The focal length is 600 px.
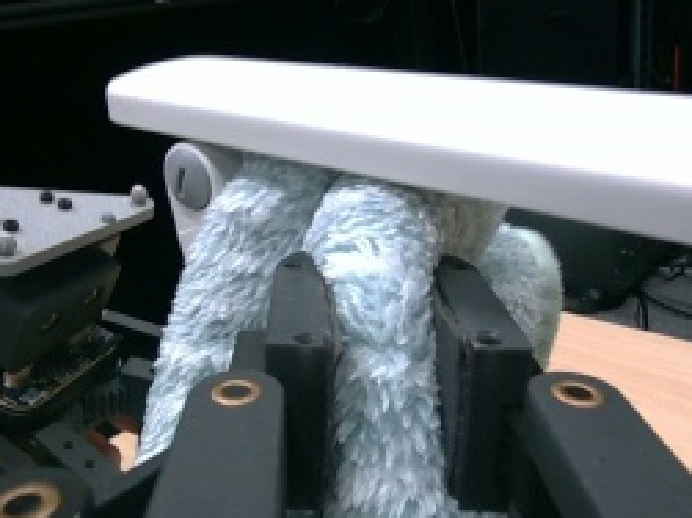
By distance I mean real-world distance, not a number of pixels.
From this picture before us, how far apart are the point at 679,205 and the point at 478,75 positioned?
69.91 inches

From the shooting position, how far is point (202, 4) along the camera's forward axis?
125.3 centimetres

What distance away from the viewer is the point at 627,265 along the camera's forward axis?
196.8 centimetres

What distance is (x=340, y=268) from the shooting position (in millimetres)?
90

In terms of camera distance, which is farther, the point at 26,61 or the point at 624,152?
the point at 26,61

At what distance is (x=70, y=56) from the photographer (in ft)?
3.62

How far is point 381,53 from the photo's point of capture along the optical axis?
1671 mm

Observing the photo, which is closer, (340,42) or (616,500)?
(616,500)

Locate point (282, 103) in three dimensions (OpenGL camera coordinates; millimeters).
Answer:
(-10, 25, -98)

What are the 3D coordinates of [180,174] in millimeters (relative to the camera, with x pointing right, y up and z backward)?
(-34, 17, -122)

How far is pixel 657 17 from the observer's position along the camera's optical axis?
1.98 m

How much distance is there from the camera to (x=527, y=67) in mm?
1712

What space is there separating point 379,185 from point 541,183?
0.03 meters

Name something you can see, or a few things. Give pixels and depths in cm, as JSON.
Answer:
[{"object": "pale-blue fuzzy cloth", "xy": [381, 329], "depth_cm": 8.6}]

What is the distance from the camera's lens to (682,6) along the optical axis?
1.96 meters

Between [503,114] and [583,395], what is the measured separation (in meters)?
0.04

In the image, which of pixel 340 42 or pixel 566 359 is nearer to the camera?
pixel 566 359

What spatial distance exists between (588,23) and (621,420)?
1.77m
